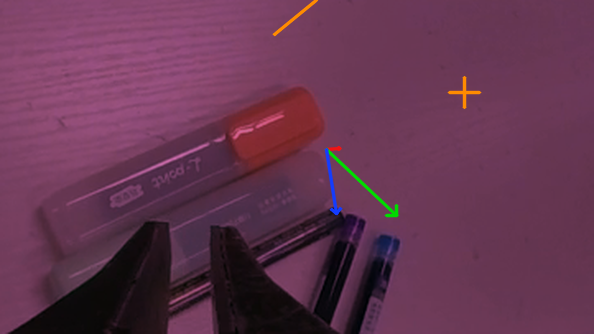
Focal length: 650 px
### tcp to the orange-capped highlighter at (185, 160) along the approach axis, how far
Roughly 7.5 centimeters.

